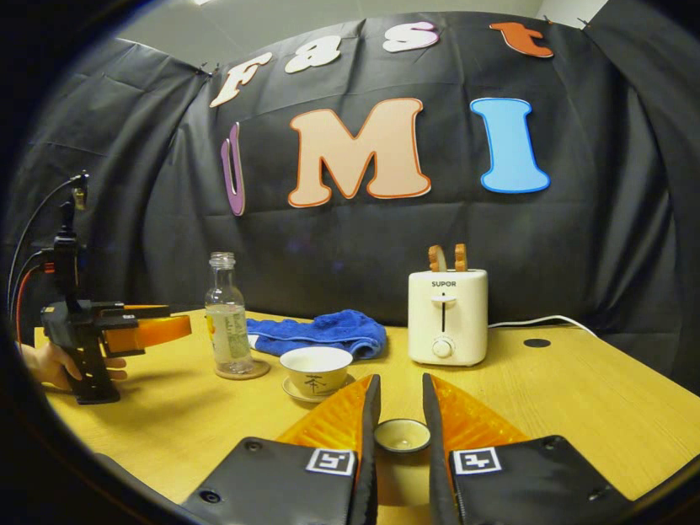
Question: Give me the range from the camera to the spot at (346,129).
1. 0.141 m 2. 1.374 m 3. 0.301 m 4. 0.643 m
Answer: 4

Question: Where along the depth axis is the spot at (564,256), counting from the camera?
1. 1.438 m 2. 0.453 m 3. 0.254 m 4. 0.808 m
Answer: 2

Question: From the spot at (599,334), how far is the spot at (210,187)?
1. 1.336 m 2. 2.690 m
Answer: 1

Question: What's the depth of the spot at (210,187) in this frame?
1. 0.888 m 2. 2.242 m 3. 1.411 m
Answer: 1

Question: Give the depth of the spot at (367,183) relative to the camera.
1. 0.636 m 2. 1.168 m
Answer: 1

